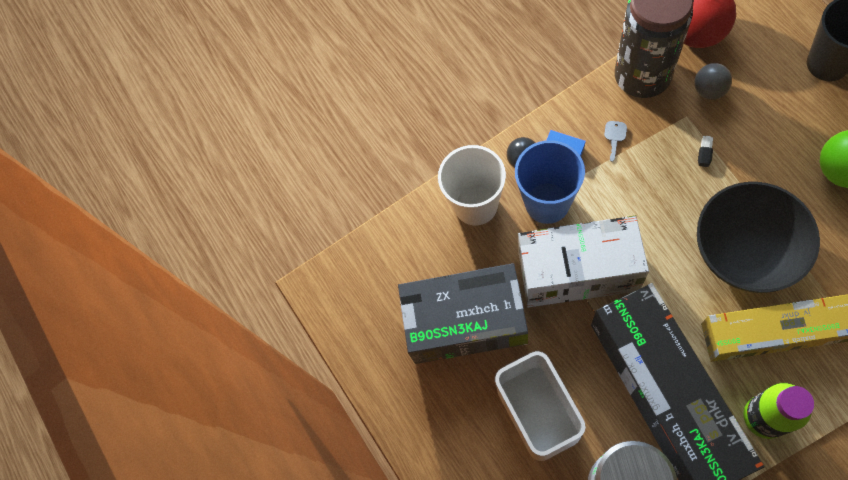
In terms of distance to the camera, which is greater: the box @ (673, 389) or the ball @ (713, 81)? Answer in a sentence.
The ball is the farther one.
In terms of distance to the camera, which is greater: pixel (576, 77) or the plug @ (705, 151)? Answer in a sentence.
Pixel (576, 77) is the farther one.
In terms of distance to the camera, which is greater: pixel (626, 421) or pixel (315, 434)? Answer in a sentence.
Pixel (315, 434) is the farther one.
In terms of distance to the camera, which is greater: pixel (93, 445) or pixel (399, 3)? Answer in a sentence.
Pixel (399, 3) is the farther one.
